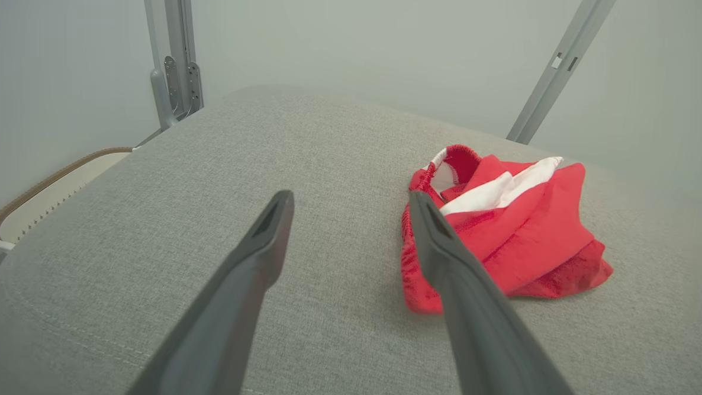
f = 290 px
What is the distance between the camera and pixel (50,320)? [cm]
18.5 centimeters.
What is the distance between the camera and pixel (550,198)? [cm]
26.5 centimeters.
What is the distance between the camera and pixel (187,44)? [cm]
81.3 centimeters.
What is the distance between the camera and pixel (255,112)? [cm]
41.9 centimeters.
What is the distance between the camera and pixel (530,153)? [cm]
48.7 centimeters.
